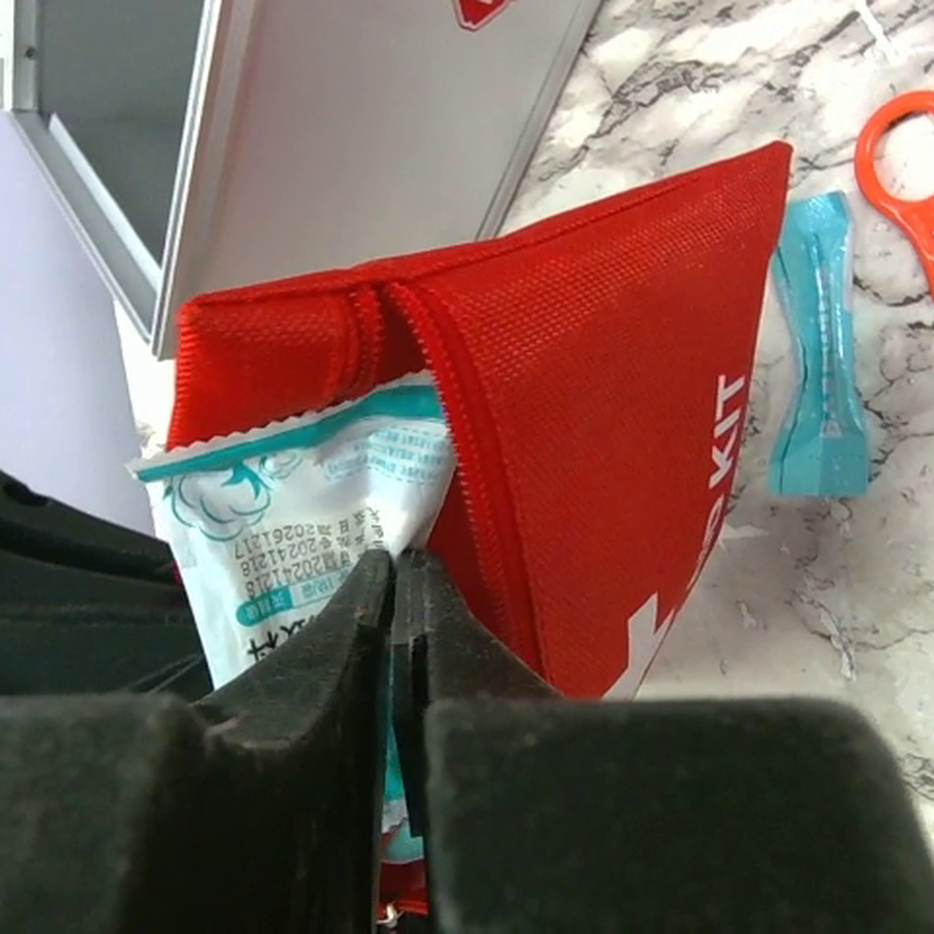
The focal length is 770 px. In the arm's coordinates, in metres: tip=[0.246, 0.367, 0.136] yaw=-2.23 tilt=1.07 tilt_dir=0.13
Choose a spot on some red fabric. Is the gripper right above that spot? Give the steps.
Red fabric: at (582, 339)
Spot straight below the gripper: (398, 564)
Gap right in the image ≈ 0.036 m
Gap up in the image ≈ 0.044 m
Image right, in the arm's axes = (cos(yaw), sin(yaw)) = (cos(-2.23), sin(-2.23)) = (-0.612, -0.790)
Image up, in the arm's axes = (-sin(yaw), cos(yaw)) = (0.790, -0.612)
Move = gap right * image right + gap up * image up = 0.036 * (-0.612, -0.790) + 0.044 * (0.790, -0.612) = (0.013, -0.055) m
Target = tip + move = (0.246, 0.367) + (0.013, -0.055) = (0.259, 0.312) m
Distance to move = sqrt(0.013^2 + (-0.055)^2) = 0.057 m
Lined up (within 0.02 m)? 0.057 >= 0.02, so no
